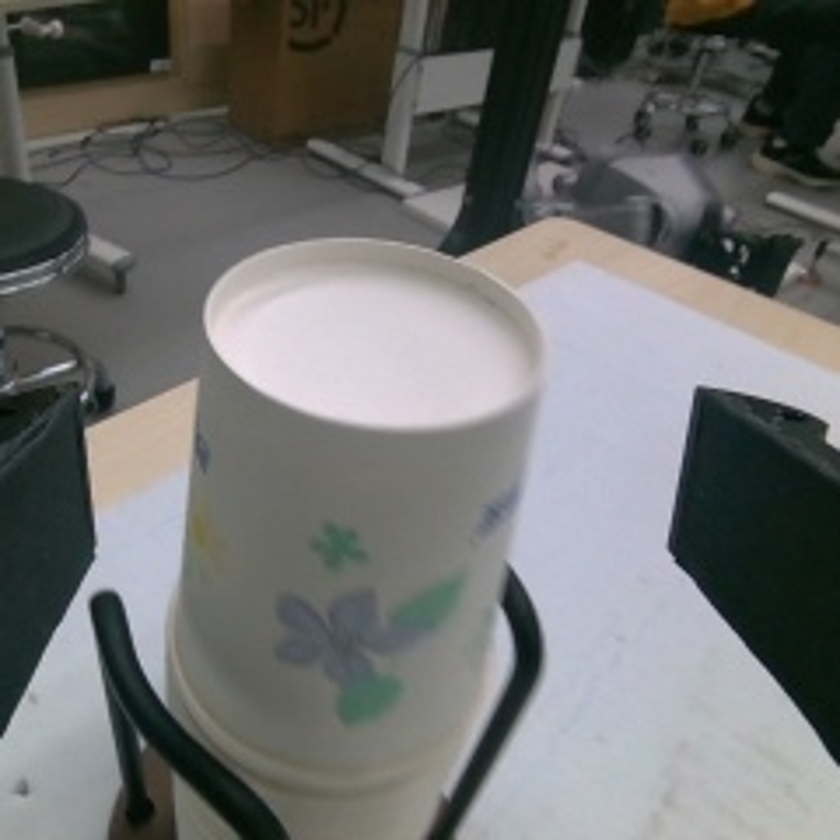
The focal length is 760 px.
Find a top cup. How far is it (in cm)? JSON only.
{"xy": [362, 526], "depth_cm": 10.9}
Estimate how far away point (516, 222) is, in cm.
143.7
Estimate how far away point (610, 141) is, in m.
2.794
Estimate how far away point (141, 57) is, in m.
2.506
